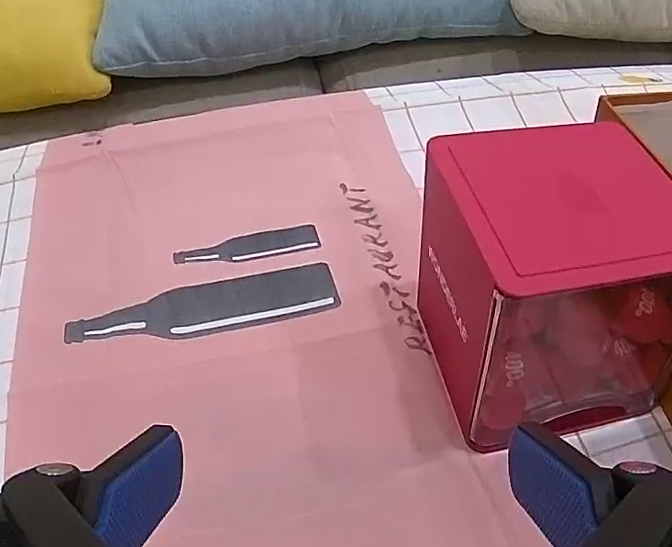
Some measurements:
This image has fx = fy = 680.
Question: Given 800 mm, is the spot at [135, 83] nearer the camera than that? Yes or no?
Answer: Yes.

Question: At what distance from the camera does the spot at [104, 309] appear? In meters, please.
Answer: 0.422 m.

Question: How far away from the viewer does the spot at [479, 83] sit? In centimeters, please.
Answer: 61.0 cm.

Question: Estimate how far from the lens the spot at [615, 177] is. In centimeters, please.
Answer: 31.5 cm.

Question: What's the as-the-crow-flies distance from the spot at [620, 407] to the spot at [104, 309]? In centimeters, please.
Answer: 31.7 cm.

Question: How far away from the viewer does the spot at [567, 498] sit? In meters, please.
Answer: 0.108 m.

